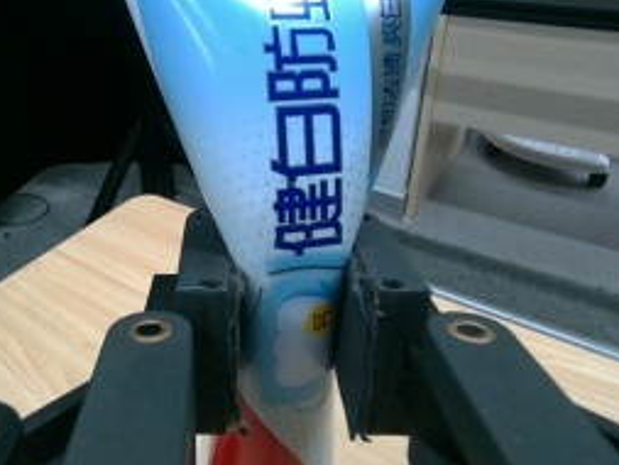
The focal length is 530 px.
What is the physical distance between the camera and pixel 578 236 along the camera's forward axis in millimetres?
1657

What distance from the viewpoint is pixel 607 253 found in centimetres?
158.9

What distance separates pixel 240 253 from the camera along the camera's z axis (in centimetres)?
8.1

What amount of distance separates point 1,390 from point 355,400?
1.251ft

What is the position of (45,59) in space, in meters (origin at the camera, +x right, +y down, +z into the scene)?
(-0.789, -0.517, 1.479)

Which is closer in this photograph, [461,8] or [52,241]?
[461,8]

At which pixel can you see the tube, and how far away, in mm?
(289, 140), 75 mm

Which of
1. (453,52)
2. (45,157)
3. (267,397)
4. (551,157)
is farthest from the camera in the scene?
(551,157)

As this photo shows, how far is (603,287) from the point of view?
4.820ft

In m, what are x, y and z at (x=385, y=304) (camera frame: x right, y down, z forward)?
(0.010, 0.010, 0.077)

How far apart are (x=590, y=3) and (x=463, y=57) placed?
425 mm

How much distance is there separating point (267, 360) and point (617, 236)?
1.807m

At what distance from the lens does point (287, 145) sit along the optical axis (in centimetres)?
7.5

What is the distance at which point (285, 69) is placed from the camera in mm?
72

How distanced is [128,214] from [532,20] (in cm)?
83.6

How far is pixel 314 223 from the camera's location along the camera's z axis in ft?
0.264

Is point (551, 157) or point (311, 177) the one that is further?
point (551, 157)

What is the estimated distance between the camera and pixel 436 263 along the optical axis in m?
1.518
